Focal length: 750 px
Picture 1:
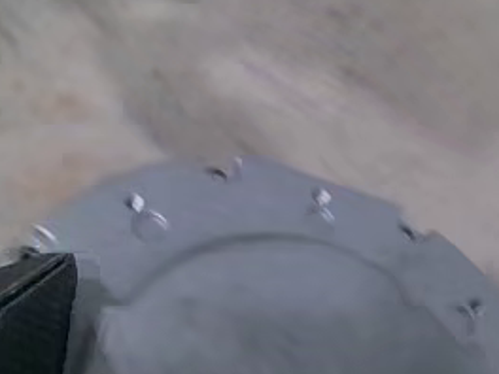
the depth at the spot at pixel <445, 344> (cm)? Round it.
10 cm or so.
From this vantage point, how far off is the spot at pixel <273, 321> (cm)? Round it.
Estimated at 10 cm.
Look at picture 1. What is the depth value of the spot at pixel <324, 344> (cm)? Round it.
It's roughly 10 cm from the lens.
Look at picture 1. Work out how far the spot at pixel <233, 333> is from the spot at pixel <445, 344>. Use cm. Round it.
Best guess: 3 cm.
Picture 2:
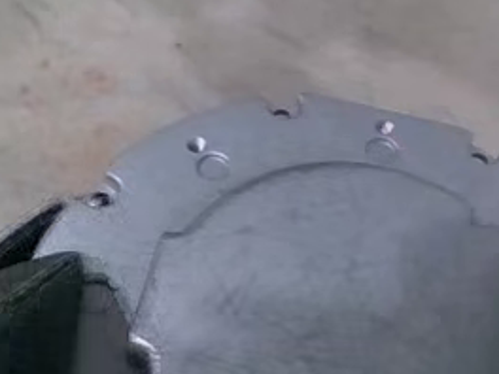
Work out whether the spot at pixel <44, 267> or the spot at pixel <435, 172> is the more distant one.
The spot at pixel <435, 172> is the farther one.
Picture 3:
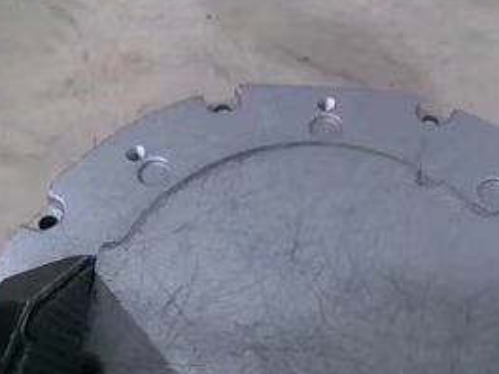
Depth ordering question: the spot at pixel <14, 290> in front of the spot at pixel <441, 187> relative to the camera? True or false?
True.
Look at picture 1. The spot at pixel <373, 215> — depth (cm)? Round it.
The camera is 11 cm from the spot at pixel <373, 215>.
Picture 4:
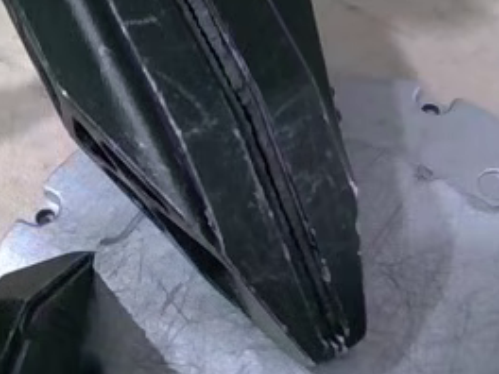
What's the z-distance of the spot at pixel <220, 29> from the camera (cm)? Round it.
8 cm, roughly.
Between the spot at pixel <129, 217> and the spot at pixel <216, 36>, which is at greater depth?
I'd go with the spot at pixel <129, 217>.
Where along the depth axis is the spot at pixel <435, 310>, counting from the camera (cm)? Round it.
10 cm or so.
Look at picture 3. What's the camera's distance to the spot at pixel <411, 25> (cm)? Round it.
The depth is 17 cm.
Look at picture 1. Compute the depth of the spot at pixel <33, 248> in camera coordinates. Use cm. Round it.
Approximately 11 cm.
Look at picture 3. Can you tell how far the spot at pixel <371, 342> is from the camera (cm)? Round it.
That's 9 cm.
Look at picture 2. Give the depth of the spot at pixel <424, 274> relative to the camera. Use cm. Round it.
Around 10 cm.
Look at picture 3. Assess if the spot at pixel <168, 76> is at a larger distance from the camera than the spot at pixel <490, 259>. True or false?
True.
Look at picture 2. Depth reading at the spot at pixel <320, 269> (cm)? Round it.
Looks like 10 cm.
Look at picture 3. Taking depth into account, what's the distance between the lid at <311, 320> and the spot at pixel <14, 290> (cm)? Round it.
I get 4 cm.
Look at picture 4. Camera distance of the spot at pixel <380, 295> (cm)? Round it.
Roughly 10 cm.
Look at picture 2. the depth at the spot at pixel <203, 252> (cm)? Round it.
Around 10 cm.
